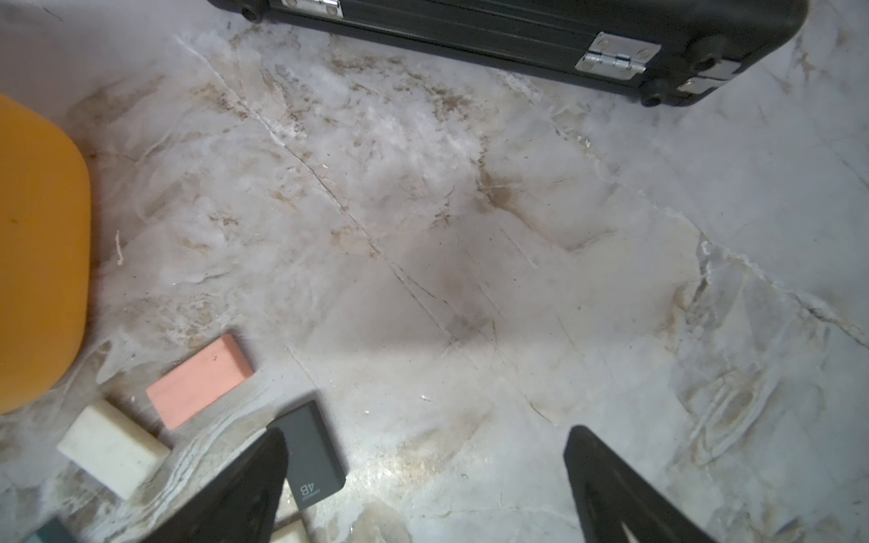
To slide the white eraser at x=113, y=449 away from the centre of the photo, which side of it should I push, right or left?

right

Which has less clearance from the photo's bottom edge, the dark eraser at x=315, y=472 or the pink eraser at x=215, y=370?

the dark eraser

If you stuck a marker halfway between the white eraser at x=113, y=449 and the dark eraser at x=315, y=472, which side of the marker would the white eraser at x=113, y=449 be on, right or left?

left

